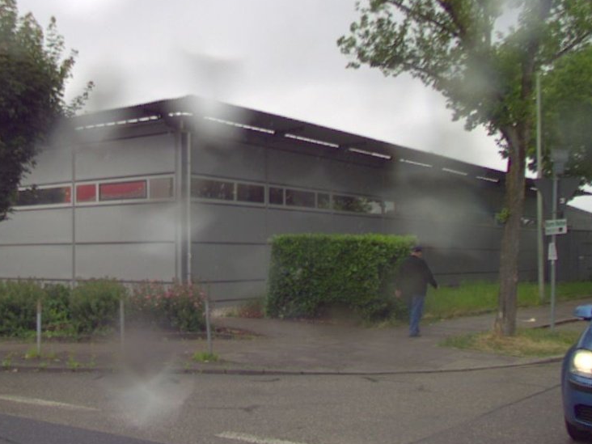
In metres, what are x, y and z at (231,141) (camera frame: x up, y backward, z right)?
(2.11, -21.82, -1.75)

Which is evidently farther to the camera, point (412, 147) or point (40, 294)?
point (412, 147)

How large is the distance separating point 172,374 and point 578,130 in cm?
2189

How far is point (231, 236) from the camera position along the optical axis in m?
21.8

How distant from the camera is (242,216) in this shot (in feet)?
72.5

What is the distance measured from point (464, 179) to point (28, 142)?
948 inches

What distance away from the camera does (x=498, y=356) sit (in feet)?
42.2

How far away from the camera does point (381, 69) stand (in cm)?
1644

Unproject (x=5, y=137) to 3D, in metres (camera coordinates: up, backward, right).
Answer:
(1.63, -15.17, -5.68)

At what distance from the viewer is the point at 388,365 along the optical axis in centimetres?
1162

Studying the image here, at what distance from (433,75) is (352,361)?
589cm

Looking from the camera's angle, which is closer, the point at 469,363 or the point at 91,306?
the point at 469,363

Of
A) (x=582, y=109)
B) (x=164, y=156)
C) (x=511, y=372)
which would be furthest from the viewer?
(x=582, y=109)

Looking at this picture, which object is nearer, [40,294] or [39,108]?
[40,294]

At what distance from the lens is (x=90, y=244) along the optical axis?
21447 millimetres

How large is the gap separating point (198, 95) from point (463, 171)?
64.2 ft

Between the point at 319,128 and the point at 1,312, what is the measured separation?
12444 millimetres

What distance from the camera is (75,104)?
55.0 feet

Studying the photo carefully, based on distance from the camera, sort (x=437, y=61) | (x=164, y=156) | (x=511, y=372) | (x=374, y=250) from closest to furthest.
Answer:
(x=511, y=372) → (x=437, y=61) → (x=374, y=250) → (x=164, y=156)

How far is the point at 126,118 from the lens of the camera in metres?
20.3

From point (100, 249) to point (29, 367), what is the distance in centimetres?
1098

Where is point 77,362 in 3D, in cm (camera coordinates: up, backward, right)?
(-186, -1055, -294)

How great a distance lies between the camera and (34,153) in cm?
1560
